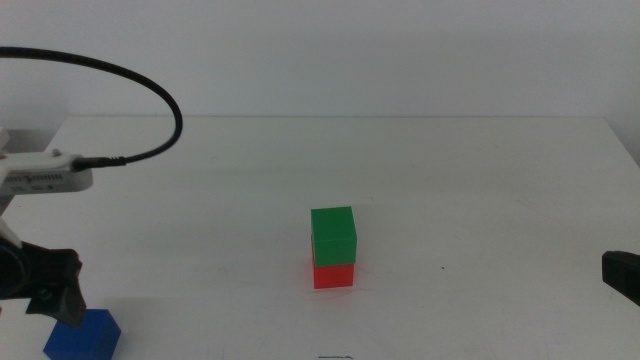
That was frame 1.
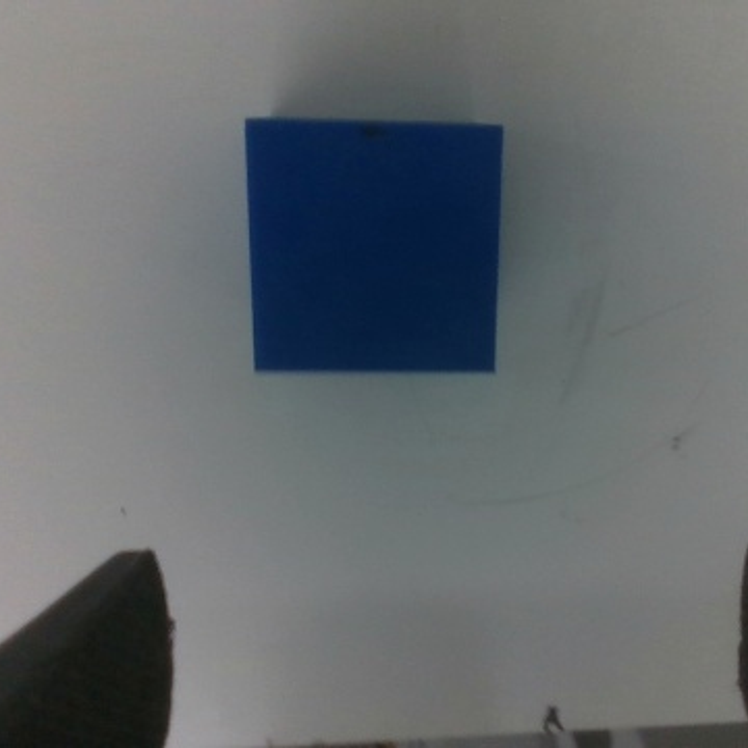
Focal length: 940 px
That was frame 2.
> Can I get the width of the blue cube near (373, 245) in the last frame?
5.3 cm.
